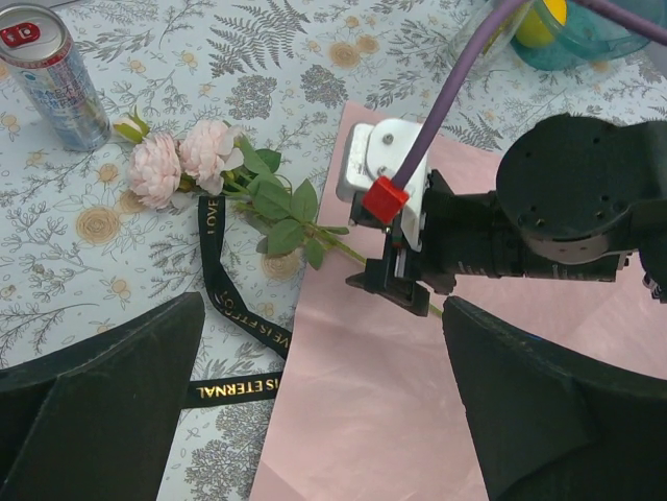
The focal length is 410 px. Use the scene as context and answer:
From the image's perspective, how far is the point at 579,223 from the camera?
0.17 metres

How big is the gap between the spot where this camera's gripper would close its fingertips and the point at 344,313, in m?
0.28

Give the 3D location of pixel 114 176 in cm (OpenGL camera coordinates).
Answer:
(-21.6, 7.9, -41.5)

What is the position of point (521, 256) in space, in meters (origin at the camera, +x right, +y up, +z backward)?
(0.120, -0.001, -0.248)

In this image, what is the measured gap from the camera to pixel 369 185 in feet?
0.71

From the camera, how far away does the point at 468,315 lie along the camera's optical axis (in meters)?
0.12

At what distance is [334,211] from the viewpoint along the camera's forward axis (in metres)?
0.46

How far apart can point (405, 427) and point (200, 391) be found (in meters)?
0.21

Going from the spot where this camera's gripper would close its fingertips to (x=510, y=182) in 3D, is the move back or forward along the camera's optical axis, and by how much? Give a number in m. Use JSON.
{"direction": "forward", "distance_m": 0.038}

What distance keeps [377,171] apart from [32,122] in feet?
1.27

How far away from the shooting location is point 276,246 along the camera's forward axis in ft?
1.37

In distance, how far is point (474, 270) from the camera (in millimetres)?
272

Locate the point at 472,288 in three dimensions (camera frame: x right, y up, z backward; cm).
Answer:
(17.3, -4.0, -48.0)

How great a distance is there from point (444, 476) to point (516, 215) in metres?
0.34

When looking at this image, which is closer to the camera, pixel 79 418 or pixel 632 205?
pixel 79 418

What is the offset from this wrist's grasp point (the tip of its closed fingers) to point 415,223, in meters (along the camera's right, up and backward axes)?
(0.056, 0.036, -0.099)

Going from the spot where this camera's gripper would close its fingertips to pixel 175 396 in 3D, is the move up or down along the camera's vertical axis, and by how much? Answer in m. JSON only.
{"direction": "down", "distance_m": 0.025}

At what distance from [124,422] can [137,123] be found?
0.38 meters

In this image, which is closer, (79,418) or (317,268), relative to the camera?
(79,418)

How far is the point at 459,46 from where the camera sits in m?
0.55

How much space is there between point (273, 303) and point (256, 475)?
159mm

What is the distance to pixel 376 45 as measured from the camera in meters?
0.54

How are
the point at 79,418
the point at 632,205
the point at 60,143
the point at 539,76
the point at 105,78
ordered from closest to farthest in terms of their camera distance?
the point at 79,418, the point at 632,205, the point at 60,143, the point at 105,78, the point at 539,76

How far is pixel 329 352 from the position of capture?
0.41 metres

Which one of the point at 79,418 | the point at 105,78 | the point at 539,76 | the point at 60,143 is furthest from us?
the point at 539,76

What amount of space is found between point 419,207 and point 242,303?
0.722 feet

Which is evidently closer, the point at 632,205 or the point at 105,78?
the point at 632,205
